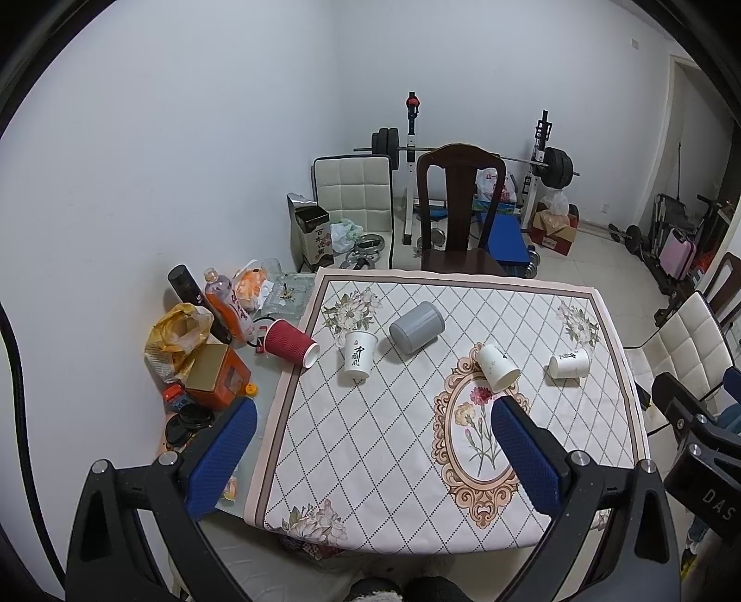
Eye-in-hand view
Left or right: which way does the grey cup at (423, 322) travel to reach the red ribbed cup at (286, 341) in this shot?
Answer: Left.
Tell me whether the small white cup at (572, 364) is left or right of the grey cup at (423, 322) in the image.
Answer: Right.
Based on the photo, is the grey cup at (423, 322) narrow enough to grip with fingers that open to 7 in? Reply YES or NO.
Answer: YES.
